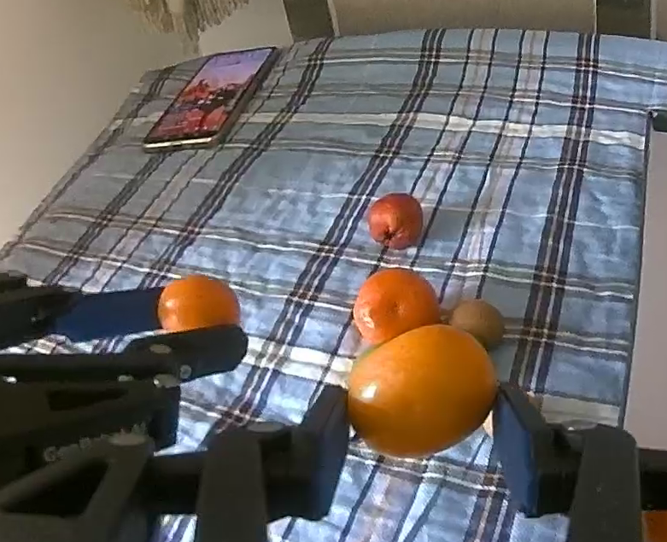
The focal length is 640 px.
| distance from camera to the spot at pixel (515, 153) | 39.8 cm |
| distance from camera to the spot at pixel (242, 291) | 36.0 cm |
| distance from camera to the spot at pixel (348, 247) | 36.7 cm |
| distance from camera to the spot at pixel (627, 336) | 27.1 cm |
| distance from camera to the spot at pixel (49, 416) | 14.8 cm |
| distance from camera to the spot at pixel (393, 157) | 42.4 cm |
